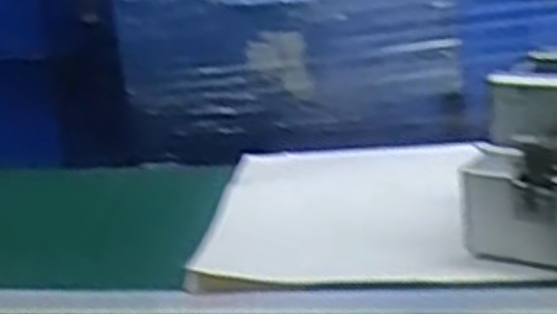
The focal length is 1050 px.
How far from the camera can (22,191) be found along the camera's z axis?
1353 millimetres

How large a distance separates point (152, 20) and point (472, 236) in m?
0.542

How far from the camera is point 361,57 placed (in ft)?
4.075

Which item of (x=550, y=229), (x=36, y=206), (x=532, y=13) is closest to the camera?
(x=550, y=229)

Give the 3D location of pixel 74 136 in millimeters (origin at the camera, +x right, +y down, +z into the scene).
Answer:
(-443, -45, 2316)

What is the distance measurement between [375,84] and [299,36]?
0.109m

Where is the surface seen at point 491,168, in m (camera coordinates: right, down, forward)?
(0.177, 0.010, 0.861)

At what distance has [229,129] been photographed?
4.264ft

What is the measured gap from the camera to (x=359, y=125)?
49.74 inches

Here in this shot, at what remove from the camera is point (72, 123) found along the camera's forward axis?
2304mm

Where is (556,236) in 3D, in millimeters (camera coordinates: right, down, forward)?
(223, 64, 827)

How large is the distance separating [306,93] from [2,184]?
404 millimetres

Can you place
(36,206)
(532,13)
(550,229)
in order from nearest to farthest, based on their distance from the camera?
1. (550,229)
2. (532,13)
3. (36,206)

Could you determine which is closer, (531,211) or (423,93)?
(531,211)

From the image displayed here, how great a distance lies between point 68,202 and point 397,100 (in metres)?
0.442

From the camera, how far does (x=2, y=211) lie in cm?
135.1

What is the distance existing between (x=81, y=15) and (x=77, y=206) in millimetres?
974

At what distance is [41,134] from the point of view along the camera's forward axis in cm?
232.3

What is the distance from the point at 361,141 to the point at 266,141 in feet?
0.389

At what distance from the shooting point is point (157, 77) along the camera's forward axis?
127.8cm

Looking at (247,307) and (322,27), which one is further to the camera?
(322,27)

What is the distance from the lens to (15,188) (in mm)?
1351

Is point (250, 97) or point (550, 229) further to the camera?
point (250, 97)
